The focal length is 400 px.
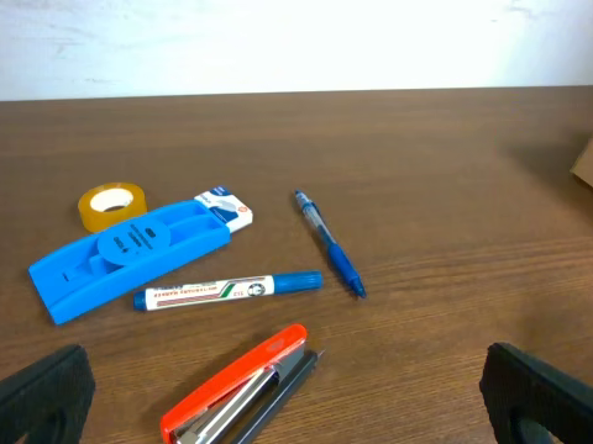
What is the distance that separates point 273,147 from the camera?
0.492m

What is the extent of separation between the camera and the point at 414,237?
387 mm

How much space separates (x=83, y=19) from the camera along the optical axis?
0.499m

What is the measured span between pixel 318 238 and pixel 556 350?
0.675ft

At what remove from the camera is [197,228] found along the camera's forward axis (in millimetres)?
333

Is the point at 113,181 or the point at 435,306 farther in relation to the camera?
the point at 113,181

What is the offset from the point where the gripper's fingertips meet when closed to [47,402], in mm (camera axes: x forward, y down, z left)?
(-18, 2, 47)

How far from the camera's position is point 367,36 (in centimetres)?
62.5

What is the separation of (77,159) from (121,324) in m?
0.237

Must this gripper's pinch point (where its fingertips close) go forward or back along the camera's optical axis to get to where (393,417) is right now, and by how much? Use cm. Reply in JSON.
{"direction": "forward", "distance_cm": 15.3}

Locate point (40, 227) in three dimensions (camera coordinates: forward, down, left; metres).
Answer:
(0.345, 0.005, 0.224)

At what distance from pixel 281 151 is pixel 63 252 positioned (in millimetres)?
270

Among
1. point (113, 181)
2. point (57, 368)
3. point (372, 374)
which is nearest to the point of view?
point (57, 368)

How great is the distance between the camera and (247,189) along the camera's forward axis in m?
0.419

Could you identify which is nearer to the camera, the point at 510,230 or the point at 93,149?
the point at 510,230

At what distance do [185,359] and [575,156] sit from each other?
57.7 centimetres

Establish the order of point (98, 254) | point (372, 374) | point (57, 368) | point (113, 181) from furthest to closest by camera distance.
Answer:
point (113, 181), point (98, 254), point (372, 374), point (57, 368)

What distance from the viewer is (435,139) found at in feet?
1.815

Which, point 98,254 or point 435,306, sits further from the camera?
point 435,306

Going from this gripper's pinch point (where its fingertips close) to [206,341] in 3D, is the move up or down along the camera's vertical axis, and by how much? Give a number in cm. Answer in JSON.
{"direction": "down", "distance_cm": 4.8}

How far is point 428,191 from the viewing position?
44.9 cm

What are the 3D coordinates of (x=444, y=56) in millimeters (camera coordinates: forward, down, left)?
(688, -285, -253)

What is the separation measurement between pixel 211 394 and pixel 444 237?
0.265 meters

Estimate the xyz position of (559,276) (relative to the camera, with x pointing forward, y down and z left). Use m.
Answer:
(0.364, 0.050, -0.238)

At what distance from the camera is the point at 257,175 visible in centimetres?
44.2

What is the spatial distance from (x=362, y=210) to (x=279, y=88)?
0.313 meters

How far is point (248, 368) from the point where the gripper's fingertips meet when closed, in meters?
0.158
